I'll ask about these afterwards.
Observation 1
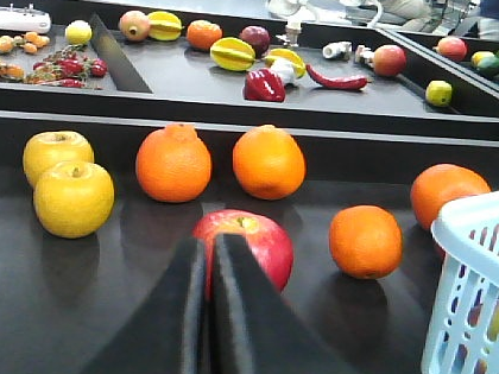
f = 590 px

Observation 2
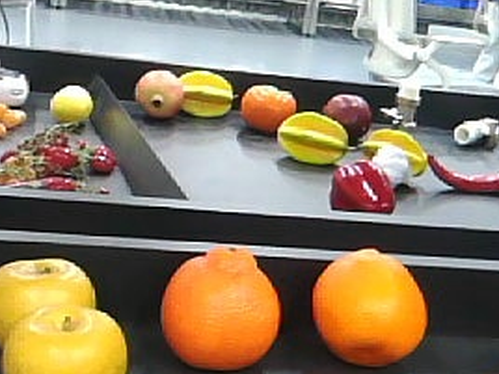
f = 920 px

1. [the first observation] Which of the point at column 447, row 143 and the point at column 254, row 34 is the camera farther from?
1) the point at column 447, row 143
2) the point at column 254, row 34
2
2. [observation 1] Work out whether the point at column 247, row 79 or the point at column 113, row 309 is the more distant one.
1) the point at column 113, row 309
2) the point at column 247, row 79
2
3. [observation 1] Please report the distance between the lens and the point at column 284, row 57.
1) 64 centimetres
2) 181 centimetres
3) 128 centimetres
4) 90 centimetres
3
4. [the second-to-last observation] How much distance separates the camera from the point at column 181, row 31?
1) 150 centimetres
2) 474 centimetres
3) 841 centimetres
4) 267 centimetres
1
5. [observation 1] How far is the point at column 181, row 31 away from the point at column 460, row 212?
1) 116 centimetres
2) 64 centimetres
1
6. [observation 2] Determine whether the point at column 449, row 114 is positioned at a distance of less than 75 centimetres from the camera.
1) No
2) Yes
1
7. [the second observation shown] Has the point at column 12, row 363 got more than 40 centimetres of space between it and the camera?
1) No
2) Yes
2
